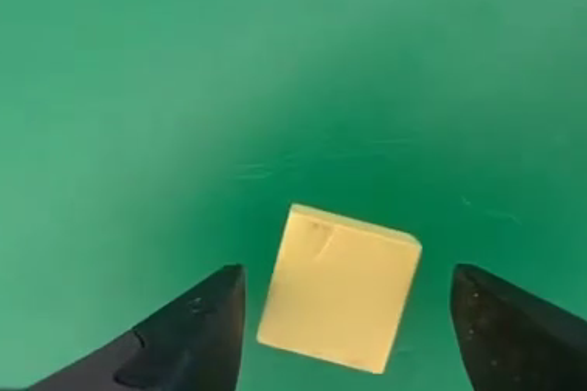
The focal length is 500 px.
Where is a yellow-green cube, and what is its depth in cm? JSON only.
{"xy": [328, 298], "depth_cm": 11.1}
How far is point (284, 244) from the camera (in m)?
0.109
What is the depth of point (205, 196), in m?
0.117
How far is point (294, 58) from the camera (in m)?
0.111
